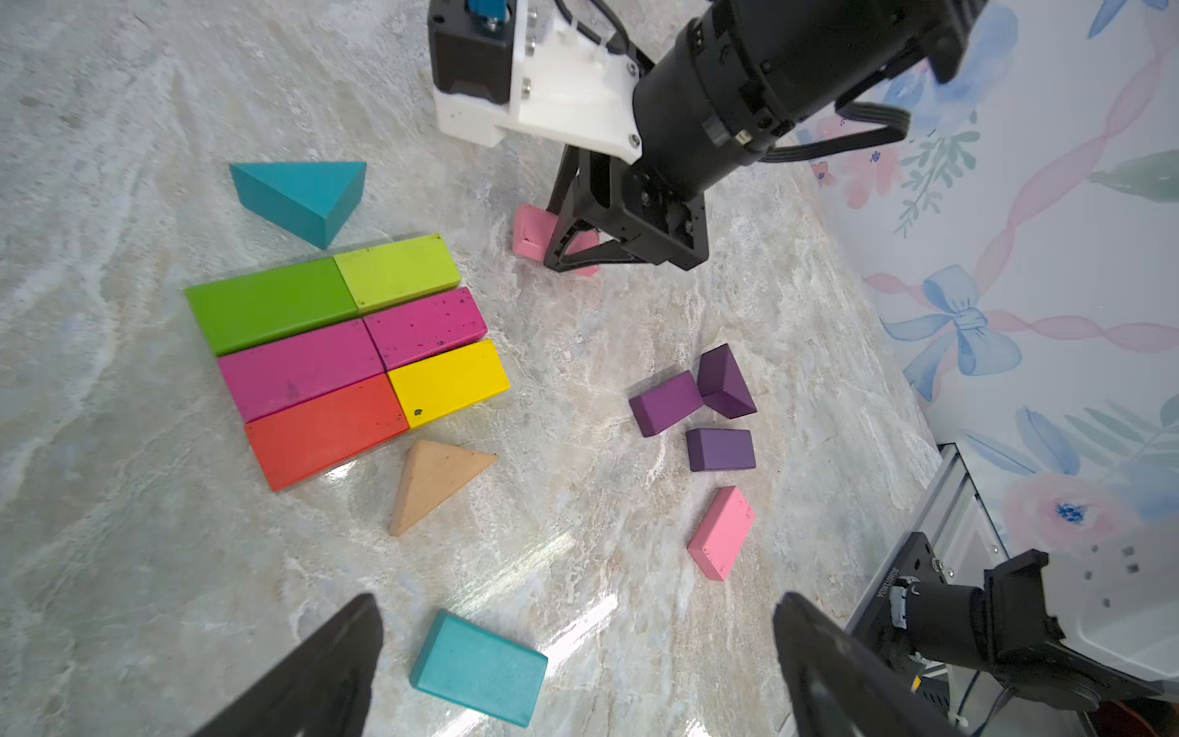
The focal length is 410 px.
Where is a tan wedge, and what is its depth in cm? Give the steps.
Position in the image: (434, 486)
Edge pixels: (408, 451), (447, 499)
Apparent size = √((447 − 408)² + (499 − 451)²) = 62 px
Real size ≈ 2.8 cm
Depth = focal length × real size ÷ apparent size = 410 × 2.8 ÷ 62 = 18.5 cm
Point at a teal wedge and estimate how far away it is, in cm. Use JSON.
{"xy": [305, 194], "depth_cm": 19.7}
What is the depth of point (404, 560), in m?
0.206
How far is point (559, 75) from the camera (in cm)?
17.8
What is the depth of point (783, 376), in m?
0.414
